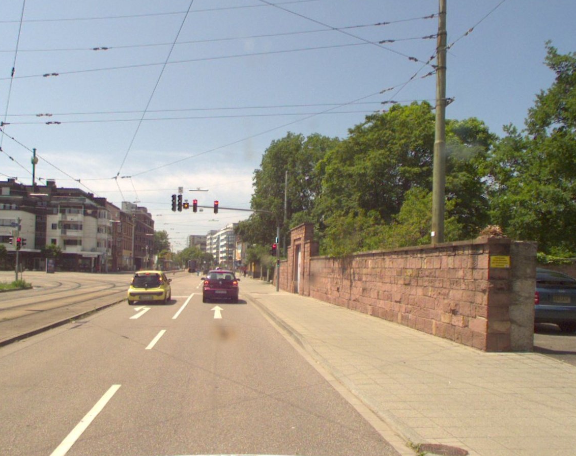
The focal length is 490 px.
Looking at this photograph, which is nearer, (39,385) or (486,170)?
(39,385)

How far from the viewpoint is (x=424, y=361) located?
8094mm

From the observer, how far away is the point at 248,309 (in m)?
18.2

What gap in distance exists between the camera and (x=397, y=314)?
13240 mm

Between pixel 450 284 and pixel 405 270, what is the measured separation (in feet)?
7.52

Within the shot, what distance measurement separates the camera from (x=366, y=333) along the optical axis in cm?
1094

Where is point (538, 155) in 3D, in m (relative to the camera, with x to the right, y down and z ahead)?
(14.43, -4.06, 32.22)

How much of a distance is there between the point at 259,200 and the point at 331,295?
23117 millimetres

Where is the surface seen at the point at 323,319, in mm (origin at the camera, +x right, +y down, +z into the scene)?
(899, 2510, 13697)

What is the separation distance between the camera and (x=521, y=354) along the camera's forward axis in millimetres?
8835

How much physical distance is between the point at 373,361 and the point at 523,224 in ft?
82.1

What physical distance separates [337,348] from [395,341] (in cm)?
147

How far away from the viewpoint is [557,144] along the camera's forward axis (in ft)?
96.1

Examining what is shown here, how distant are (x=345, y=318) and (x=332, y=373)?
7.00m

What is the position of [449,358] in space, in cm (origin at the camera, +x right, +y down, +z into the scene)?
(257, 213, 842)

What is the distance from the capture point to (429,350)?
9.07 metres

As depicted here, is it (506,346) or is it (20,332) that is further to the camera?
(20,332)

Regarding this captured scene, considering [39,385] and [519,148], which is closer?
[39,385]

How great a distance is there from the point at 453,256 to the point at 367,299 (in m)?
5.65

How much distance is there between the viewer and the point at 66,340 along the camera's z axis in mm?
10106

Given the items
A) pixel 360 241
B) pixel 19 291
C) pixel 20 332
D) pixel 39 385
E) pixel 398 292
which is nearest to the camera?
pixel 39 385

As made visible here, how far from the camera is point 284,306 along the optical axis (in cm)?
1793

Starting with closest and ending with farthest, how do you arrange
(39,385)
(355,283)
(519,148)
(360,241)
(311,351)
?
(39,385) → (311,351) → (355,283) → (360,241) → (519,148)
